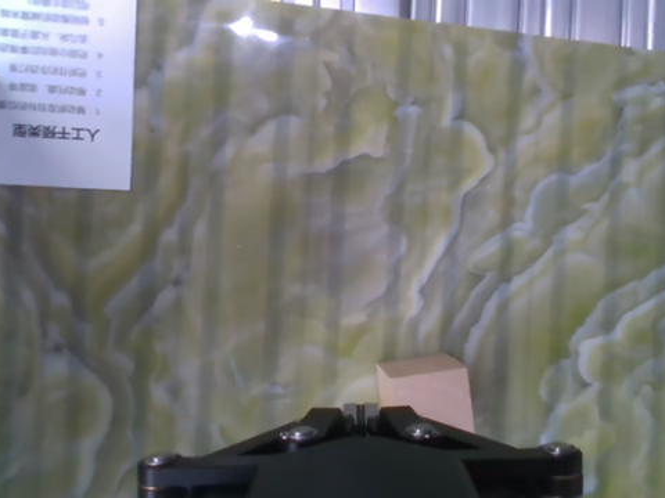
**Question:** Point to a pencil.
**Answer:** I don't see a pencil.

**Question:** At which pixel can you see a cube, and how far away, in millimetres?
**Answer:** (424, 392), 375 millimeters

